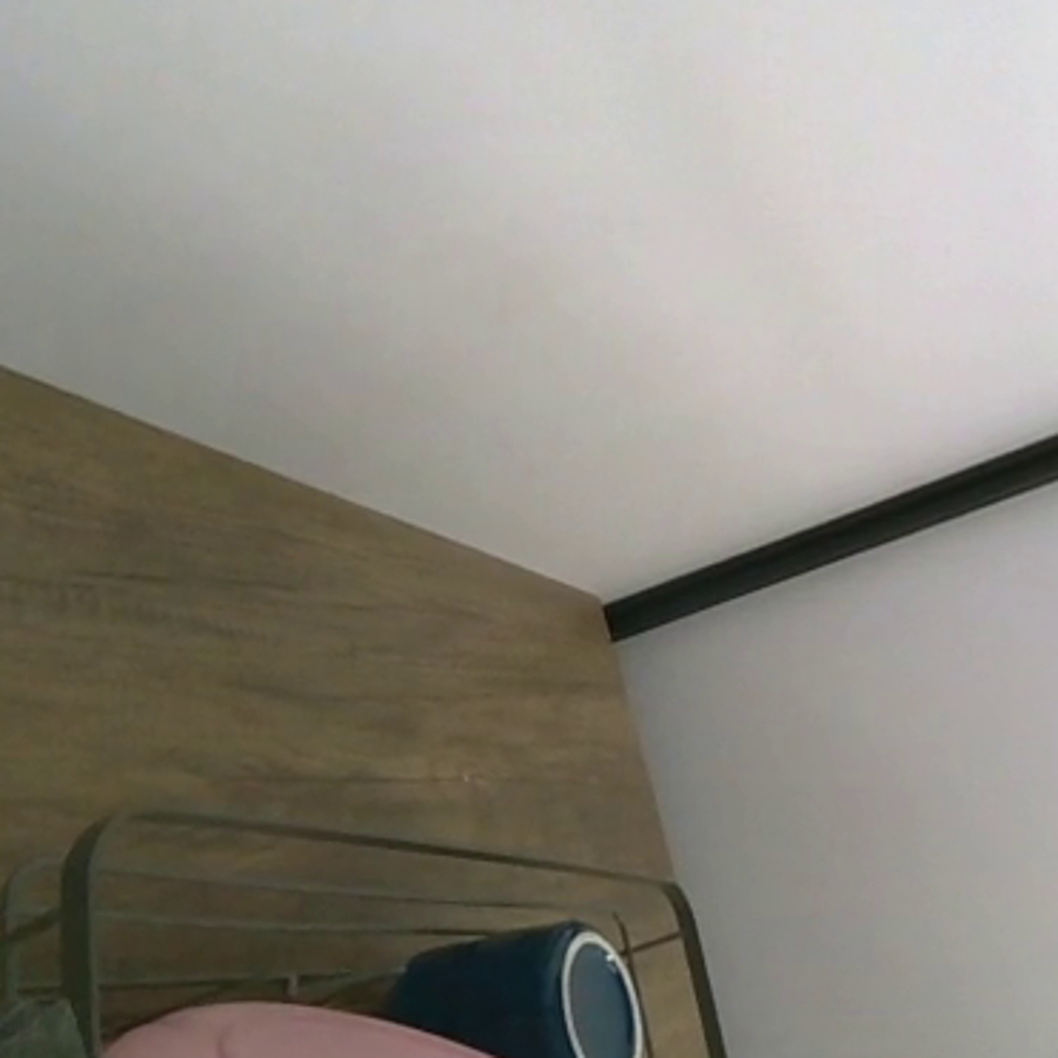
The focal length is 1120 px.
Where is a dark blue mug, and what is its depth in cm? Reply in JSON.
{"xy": [540, 999], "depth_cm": 47.5}
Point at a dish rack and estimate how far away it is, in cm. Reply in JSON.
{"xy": [166, 913], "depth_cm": 42.9}
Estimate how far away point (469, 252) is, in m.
0.46
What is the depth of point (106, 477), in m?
0.48
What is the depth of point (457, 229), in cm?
44.5
